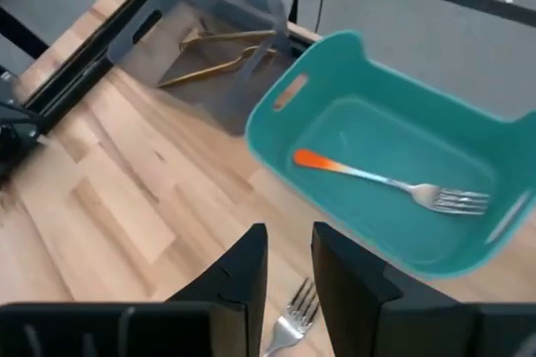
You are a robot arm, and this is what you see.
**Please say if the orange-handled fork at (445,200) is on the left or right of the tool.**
Right

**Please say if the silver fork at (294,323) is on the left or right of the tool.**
Right

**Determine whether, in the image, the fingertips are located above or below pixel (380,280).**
Above

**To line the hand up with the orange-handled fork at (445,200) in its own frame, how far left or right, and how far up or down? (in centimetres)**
Right 14.4 centimetres, down 5.7 centimetres

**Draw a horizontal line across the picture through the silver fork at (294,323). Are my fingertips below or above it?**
Above

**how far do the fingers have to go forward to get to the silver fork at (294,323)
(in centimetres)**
12.4 centimetres

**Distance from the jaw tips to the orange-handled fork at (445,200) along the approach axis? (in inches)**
6.0 inches

